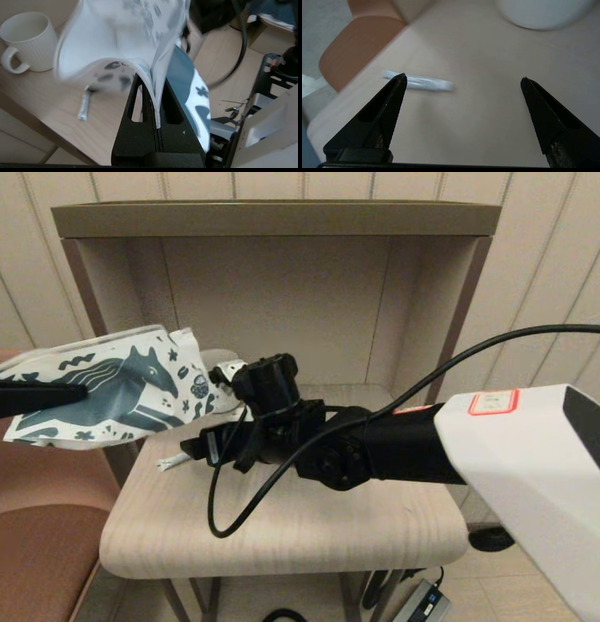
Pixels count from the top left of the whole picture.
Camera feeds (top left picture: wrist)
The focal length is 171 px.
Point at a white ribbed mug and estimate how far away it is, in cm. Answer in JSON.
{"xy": [29, 42], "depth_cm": 32.1}
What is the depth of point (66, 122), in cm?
32.2
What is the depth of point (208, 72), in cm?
127.0
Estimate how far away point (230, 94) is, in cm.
118.7
